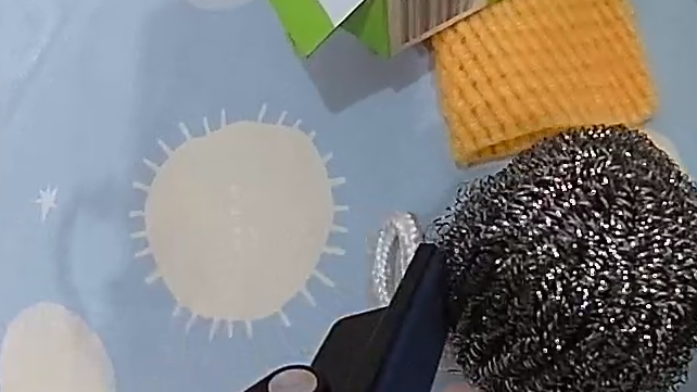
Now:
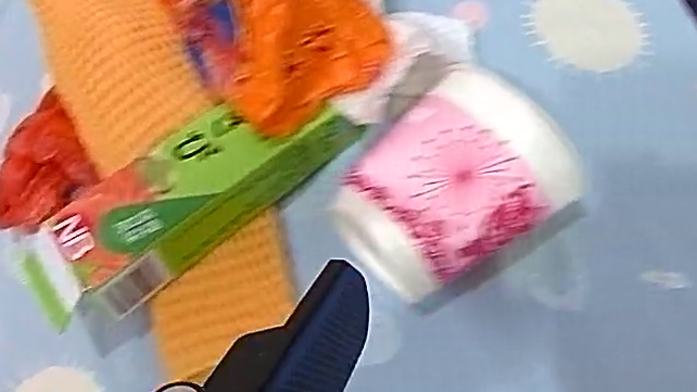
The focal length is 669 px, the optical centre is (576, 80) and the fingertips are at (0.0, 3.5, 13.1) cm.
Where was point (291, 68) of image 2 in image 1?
out of view
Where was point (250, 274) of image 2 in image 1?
[585, 18]
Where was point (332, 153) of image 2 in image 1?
out of view
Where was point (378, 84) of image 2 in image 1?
out of view
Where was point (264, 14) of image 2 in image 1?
out of view
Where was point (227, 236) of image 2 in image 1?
out of view
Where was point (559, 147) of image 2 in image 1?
out of view
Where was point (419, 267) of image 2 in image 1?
out of view
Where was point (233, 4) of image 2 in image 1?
out of view
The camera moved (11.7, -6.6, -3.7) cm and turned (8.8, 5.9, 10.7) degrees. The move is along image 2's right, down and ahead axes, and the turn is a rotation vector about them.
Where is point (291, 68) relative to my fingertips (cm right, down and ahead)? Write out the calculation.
In image 1: out of view, so can't triangulate
Depth ≈ 26.4 cm
Right of the camera ≈ -12.0 cm
Down from the camera ≈ -0.5 cm
Offset = (right, down, depth) − fingertips = (-12.0, -0.5, 26.4) − (0.0, 3.5, 13.1) = (-12.0, -4.0, 13.3) cm
Would the fingertips close on that exact spot? no
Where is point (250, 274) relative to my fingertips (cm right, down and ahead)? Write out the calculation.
In image 1: (585, 18)
Lens distortion: too large to triangulate
Depth ≈ 24.5 cm
Right of the camera ≈ -13.5 cm
Down from the camera ≈ 8.0 cm
Offset = (right, down, depth) − fingertips = (-13.5, 8.0, 24.5) − (0.0, 3.5, 13.1) = (-13.5, 4.5, 11.4) cm
Would the fingertips close on that exact spot? no
